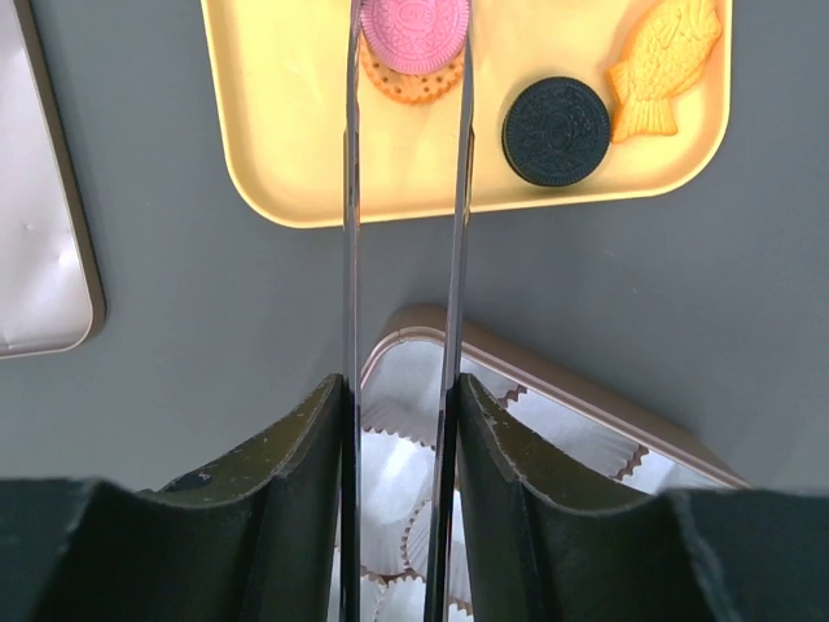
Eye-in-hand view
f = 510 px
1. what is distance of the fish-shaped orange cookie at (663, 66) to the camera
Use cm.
It's 20.8 cm away.
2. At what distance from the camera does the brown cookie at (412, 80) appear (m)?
The brown cookie at (412, 80) sits about 0.220 m away.
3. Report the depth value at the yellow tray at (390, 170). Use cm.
It's roughly 23.6 cm from the lens.
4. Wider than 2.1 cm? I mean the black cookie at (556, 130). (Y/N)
Y
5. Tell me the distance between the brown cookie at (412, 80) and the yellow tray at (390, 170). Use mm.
Roughly 39 mm in a straight line.
